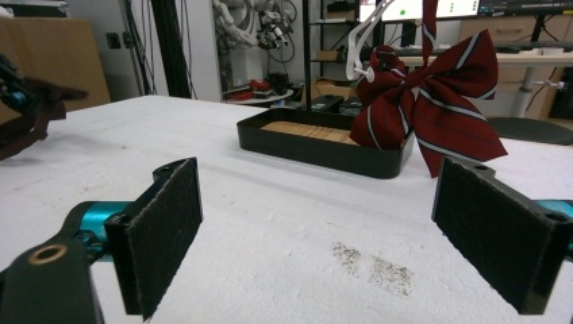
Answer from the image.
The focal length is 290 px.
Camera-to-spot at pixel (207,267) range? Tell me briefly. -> About 0.184 metres.
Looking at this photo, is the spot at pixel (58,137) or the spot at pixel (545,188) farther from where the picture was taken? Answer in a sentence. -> It would be the spot at pixel (58,137).
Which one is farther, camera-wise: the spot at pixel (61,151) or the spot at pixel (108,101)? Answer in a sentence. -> The farther one is the spot at pixel (108,101).
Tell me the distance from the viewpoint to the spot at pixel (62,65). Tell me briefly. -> Roughly 1.624 metres from the viewpoint.
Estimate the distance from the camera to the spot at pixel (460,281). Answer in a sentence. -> It's about 0.166 metres away.
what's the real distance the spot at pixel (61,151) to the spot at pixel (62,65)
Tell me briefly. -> Around 1.648 metres, point to point.
